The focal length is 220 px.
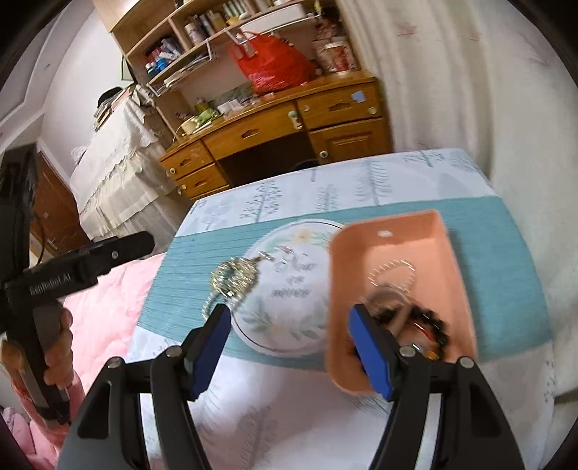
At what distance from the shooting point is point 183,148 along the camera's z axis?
97.4cm

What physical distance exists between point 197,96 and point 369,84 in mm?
1166

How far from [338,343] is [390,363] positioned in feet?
0.401

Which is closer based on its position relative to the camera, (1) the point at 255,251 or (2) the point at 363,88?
(1) the point at 255,251

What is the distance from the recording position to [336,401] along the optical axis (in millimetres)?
174

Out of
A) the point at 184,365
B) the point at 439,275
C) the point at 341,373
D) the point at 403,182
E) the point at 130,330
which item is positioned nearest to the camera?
the point at 184,365

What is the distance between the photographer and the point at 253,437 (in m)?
0.171

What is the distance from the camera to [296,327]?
0.242 metres

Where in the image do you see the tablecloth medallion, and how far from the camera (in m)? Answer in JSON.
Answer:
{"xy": [293, 285], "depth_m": 0.280}

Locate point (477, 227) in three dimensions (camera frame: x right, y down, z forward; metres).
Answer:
(0.250, -0.029, 0.215)

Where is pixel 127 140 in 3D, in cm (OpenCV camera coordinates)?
(-101.2, -67.3, 97.0)

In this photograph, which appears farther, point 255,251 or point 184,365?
point 255,251

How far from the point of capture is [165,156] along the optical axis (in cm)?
101.3

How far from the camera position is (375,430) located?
141 mm

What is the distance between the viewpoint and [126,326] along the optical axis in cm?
56.0

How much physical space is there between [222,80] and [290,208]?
1326 mm

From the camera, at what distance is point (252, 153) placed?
129.3 cm

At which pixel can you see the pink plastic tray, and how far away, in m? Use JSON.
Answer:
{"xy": [448, 245], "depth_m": 0.180}

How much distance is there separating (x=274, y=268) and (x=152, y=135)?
1321mm
